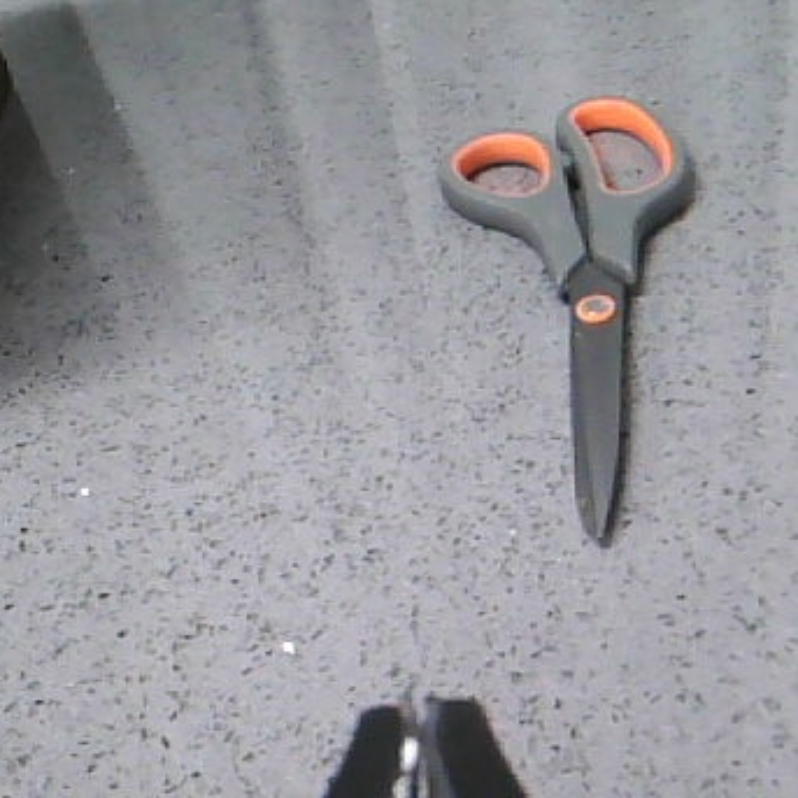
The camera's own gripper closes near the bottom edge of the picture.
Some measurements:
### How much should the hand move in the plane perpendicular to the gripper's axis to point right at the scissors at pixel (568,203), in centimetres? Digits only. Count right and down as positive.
(5.0, -2.5)

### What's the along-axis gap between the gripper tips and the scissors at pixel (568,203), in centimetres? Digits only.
26.5

